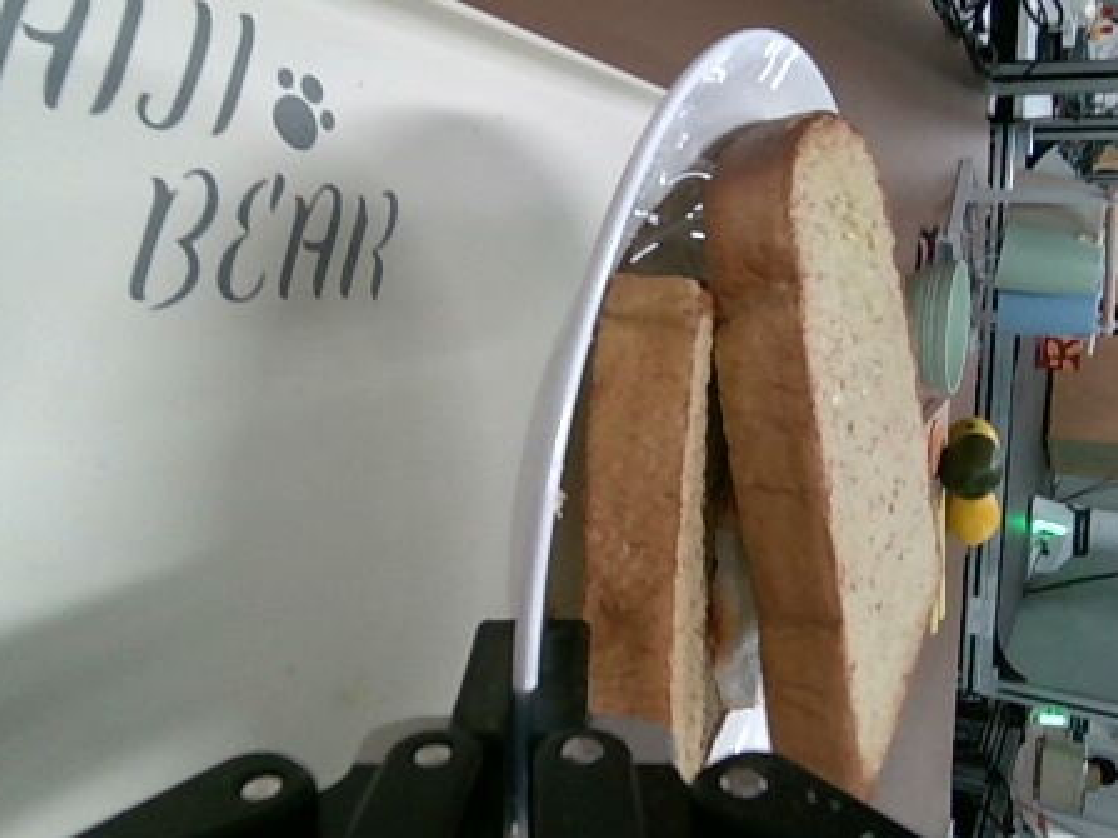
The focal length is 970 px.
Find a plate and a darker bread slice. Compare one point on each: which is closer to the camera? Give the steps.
Plate: at (191, 223), depth ~ 21.4 cm
Darker bread slice: at (814, 338), depth ~ 19.3 cm
Compare the depths: 19.3 < 21.4
Closer to the camera: darker bread slice
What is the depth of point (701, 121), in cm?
20.2
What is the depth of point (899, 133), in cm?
85.7
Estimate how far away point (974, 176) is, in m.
1.217
